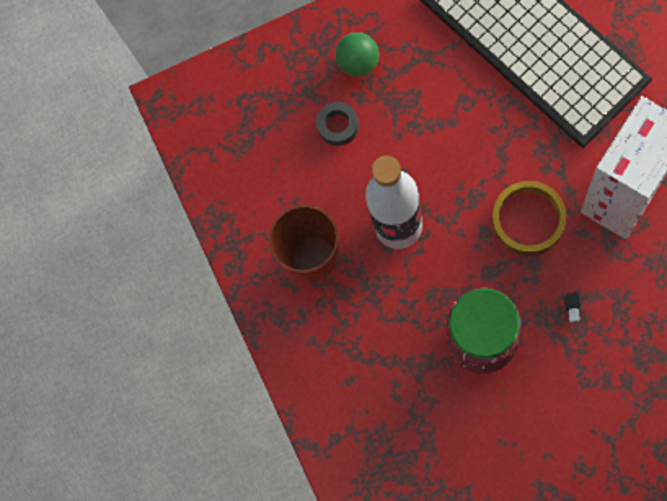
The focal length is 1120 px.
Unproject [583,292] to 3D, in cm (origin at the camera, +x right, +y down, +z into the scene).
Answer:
(30.9, 5.3, 137.0)

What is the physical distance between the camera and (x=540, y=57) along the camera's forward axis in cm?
143.6

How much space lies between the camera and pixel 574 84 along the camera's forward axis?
1.422 meters

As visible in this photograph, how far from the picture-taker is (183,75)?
1.500 m

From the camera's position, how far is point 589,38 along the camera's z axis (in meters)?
1.432

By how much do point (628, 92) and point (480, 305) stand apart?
1.221 ft

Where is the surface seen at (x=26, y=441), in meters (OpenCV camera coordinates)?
(-0.605, 0.378, 2.296)

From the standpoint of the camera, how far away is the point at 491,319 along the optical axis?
1.257 meters

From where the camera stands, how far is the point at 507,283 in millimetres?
1384

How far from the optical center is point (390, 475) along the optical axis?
134.4 cm

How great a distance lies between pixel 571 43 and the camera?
1433 millimetres

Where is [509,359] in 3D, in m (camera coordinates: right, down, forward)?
(0.211, 0.131, 1.332)

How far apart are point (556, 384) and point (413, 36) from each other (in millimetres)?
493

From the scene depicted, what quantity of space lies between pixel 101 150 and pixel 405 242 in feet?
3.971

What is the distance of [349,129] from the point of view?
143.6cm
